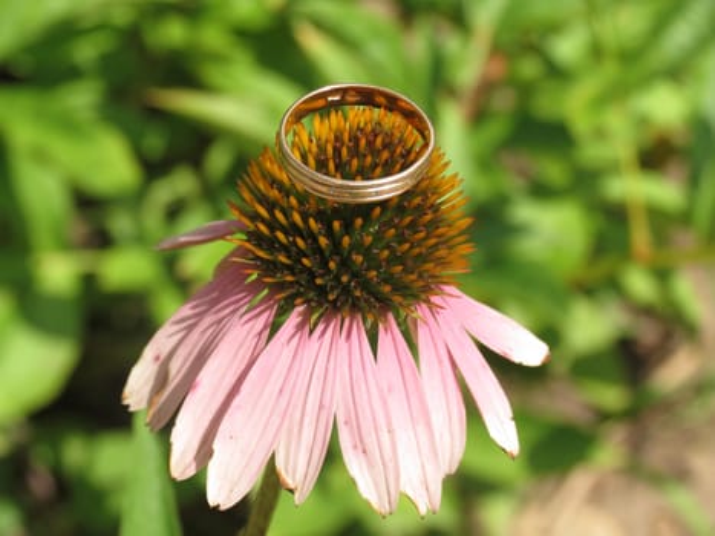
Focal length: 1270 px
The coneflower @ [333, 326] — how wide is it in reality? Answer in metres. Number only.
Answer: 0.058
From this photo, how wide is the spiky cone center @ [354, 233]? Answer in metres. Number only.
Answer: 0.034
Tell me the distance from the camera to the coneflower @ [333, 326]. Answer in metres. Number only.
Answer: 0.175
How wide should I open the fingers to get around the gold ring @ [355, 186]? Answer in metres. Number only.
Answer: 0.021
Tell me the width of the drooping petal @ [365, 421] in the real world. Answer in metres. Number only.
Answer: 0.007
